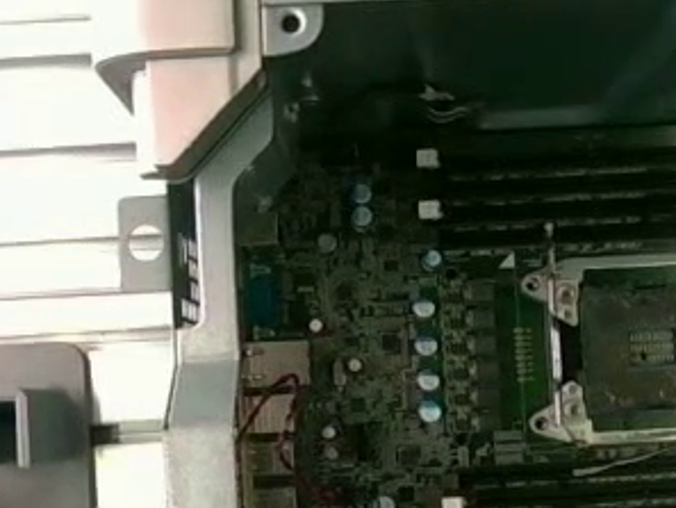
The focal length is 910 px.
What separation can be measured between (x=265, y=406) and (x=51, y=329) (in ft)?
0.37

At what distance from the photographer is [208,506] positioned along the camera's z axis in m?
0.21

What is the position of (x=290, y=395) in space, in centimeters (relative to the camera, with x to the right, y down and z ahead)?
(-1.8, 5.2, 33.1)

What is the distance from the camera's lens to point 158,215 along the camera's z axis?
0.770ft

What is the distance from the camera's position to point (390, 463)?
354 millimetres

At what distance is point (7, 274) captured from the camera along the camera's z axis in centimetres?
39.0

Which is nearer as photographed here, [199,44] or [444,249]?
[199,44]

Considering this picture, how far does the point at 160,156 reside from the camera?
8.85 inches

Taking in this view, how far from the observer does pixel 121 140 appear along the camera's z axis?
1.306 feet

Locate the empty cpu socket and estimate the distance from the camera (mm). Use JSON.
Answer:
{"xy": [652, 349], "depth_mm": 357}

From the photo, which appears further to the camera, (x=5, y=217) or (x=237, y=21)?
(x=5, y=217)

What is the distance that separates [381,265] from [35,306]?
148mm

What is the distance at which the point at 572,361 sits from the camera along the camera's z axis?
357 mm

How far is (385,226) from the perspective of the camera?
0.37 metres

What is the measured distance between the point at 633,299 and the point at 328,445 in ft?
0.44

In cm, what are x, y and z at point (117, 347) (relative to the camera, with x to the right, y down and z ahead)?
(-9.3, 4.0, 38.4)

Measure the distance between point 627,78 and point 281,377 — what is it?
0.16 metres
